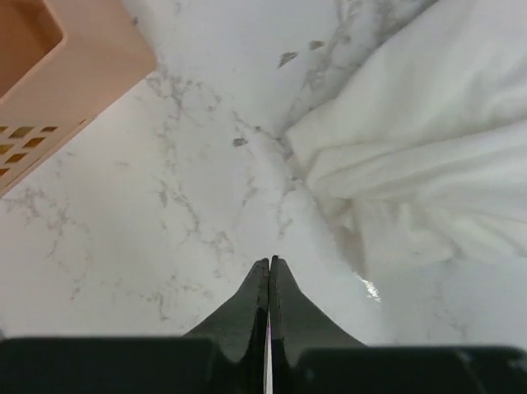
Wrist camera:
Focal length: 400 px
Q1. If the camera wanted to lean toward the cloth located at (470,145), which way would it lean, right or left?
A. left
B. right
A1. B

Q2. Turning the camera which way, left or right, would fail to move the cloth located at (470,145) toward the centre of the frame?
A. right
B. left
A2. B

